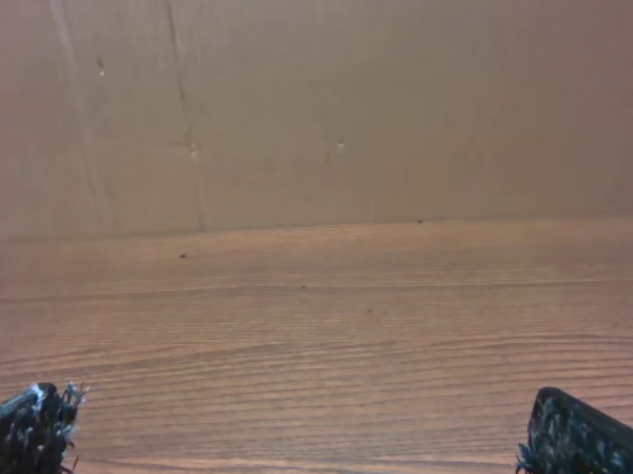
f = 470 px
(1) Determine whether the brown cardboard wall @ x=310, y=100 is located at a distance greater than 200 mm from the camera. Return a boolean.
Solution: True
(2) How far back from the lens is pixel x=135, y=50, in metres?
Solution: Approx. 0.558 m
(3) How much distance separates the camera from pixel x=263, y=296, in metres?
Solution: Approx. 0.483 m
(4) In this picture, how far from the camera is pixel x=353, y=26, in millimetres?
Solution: Approx. 537 mm
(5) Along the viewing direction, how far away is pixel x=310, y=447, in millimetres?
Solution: Approx. 308 mm
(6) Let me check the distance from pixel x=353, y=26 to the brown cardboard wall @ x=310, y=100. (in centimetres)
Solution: Approx. 9.8 cm
